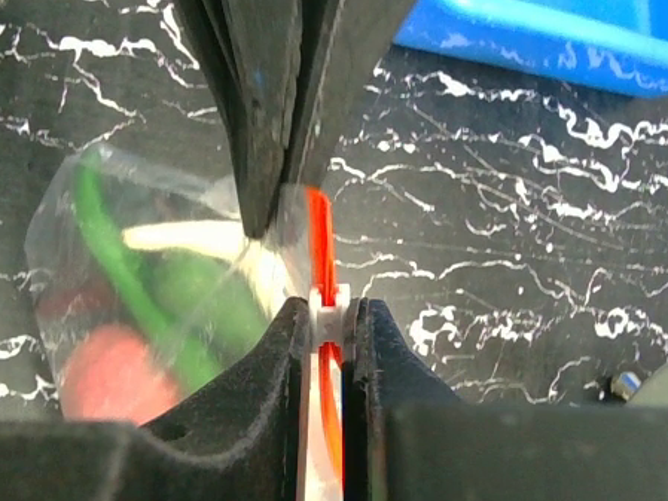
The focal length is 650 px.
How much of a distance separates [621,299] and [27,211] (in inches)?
18.43

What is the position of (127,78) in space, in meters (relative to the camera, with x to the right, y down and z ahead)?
(-0.120, -0.100, 0.379)

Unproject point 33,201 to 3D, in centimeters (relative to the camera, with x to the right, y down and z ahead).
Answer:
(-16.0, -2.6, 35.1)

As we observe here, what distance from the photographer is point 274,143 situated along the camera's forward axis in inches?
5.43

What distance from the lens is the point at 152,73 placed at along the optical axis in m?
0.39

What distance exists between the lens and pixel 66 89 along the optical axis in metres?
0.36

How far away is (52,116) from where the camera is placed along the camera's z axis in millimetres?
359

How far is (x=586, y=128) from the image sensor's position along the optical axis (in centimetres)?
55.3

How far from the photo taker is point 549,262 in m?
0.52

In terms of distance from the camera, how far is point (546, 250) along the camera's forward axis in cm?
51.9

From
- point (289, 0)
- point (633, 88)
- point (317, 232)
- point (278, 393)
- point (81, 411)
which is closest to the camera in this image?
point (278, 393)

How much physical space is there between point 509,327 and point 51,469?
48.8 centimetres

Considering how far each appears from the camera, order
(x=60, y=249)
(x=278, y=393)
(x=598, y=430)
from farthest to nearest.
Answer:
(x=60, y=249)
(x=278, y=393)
(x=598, y=430)

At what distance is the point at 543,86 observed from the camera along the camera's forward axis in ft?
1.75

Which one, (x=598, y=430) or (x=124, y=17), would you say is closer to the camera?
(x=598, y=430)

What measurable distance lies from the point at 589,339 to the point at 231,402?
504 millimetres

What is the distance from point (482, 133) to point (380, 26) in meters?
0.39

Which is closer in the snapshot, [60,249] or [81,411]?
[81,411]

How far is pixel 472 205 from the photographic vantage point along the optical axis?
1.597ft

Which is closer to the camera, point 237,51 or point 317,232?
point 237,51

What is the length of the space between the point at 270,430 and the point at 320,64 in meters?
0.07

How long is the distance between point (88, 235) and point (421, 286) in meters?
0.23

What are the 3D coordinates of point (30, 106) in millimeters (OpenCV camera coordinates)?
(-163, -78, 354)
